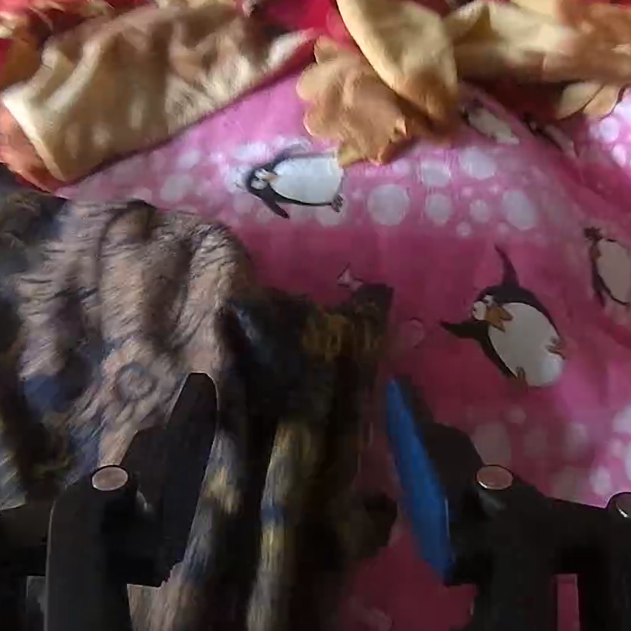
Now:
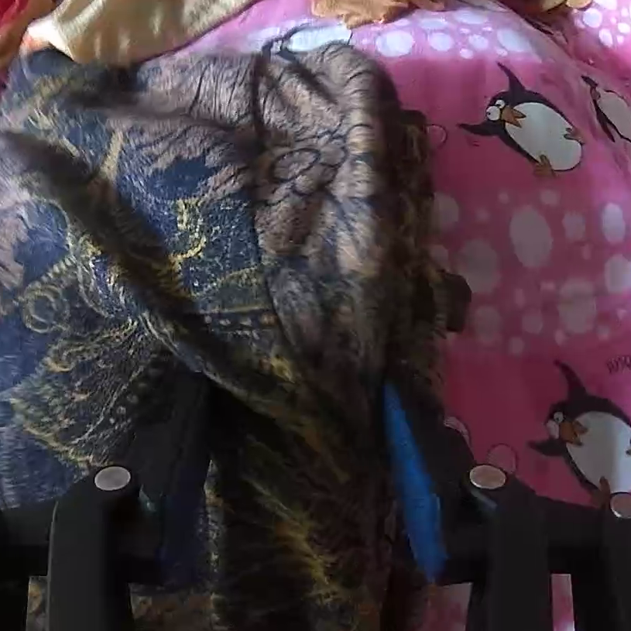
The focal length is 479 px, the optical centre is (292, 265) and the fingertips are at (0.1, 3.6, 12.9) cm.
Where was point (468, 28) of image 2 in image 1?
[472, 187]
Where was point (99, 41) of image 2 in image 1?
[72, 134]
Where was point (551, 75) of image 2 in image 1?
[551, 264]
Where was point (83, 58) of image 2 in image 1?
[52, 156]
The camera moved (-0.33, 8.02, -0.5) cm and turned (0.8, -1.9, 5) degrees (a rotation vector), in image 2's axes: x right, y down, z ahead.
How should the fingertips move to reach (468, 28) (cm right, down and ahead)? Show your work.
In image 1: (472, 187)
Lens distortion: too large to triangulate
Depth ≈ 21.0 cm
Right of the camera ≈ 9.0 cm
Down from the camera ≈ -12.1 cm
Offset = (right, down, depth) - fingertips = (9.0, -12.1, 21.0) - (0.1, 3.6, 12.9) = (8.9, -15.7, 8.1) cm
Would closing now pinch that exact spot? no
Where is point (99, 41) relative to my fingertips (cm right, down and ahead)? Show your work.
In image 1: (72, 134)
Lens distortion: too large to triangulate
Depth ≈ 26.2 cm
Right of the camera ≈ -12.2 cm
Down from the camera ≈ -14.2 cm
Offset = (right, down, depth) - fingertips = (-12.2, -14.2, 26.2) - (0.1, 3.6, 12.9) = (-12.3, -17.8, 13.3) cm
Would closing now pinch that exact spot? no
